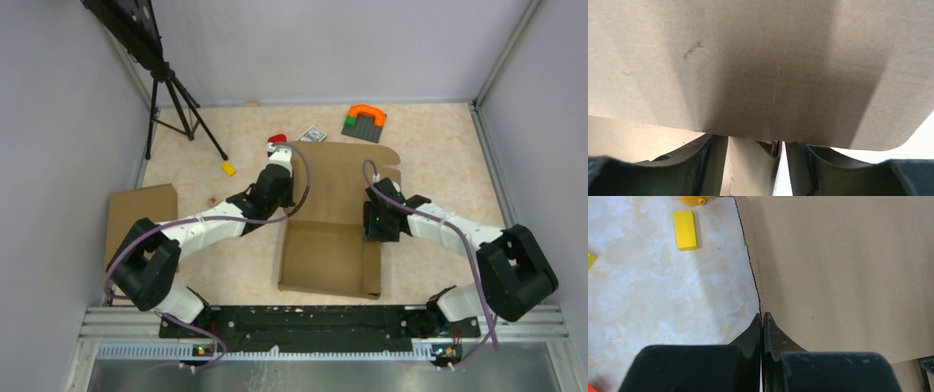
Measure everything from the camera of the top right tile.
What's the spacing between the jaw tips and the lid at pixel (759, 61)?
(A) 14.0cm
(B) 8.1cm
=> B
